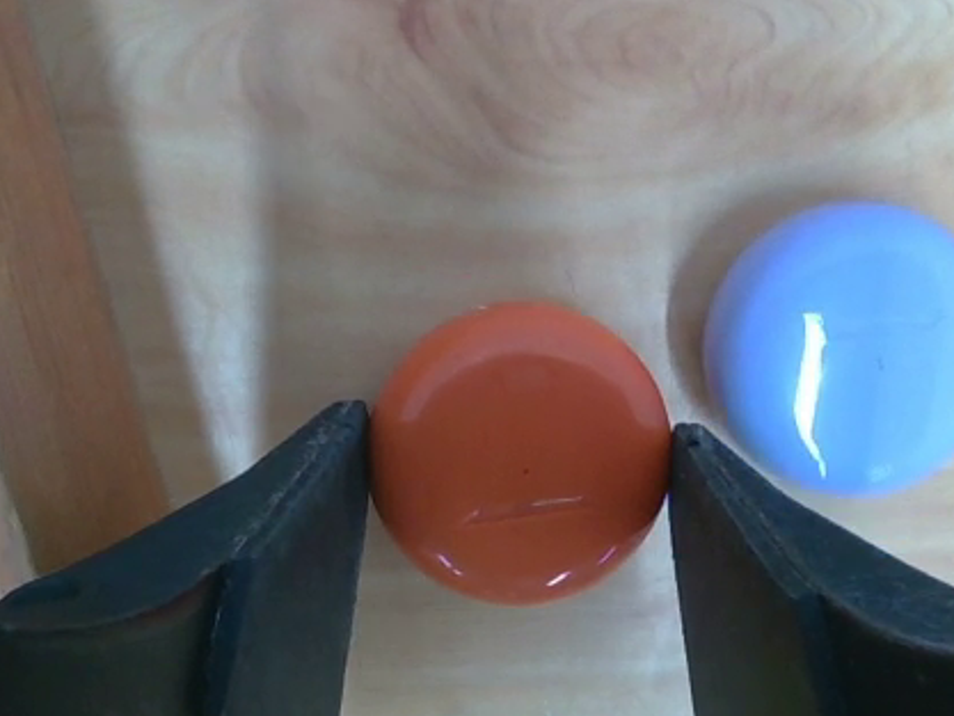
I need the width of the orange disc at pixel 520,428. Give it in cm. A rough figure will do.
Around 5 cm, I'd say.
